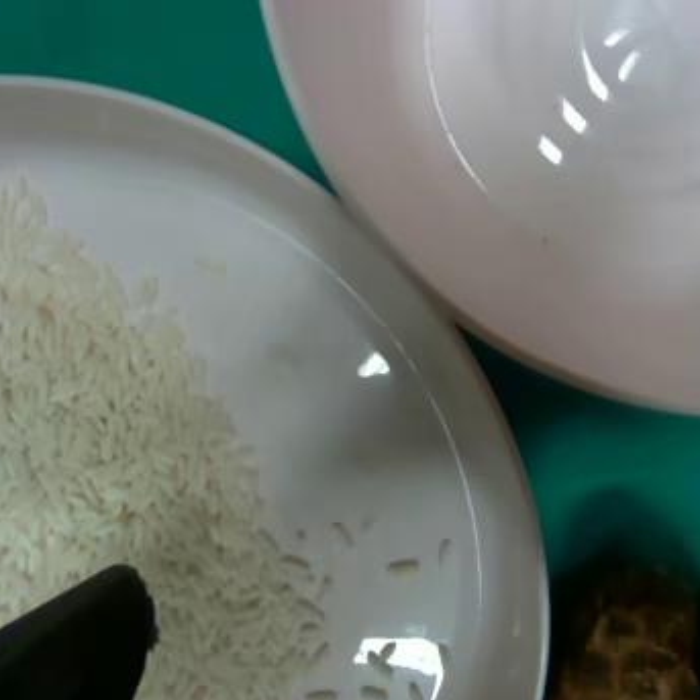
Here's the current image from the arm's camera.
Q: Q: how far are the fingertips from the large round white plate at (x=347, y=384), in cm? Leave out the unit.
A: 4.8
